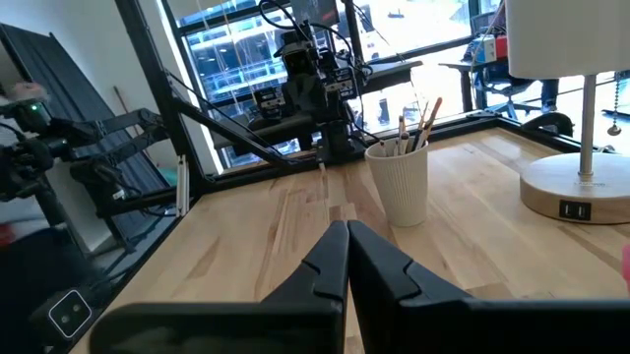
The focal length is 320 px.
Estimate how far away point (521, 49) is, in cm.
34.6
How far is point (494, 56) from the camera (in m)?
2.227
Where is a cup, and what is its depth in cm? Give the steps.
Position in the image: (399, 171)
Opposite edges: (375, 182), (427, 182)
Size in the image = 427 - 375 = 52 px
Real size ≈ 6.9 cm
Depth = focal length · real size / size in the image = 320 · 6.9 / 52 = 42.5 cm
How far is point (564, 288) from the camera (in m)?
0.287
